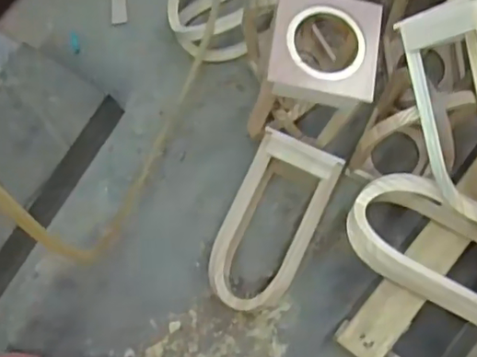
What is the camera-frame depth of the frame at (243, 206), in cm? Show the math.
Edges: (307, 144), (231, 308)
Real size across the view: about 26.1 cm
Apparent size = sqrt((307 - 231)^2 + (308 - 144)^2) = 181 px
Focal length: about 580 px
Depth = focal length * real size / apparent size = 580 * 26.1 / 181 = 83.6 cm
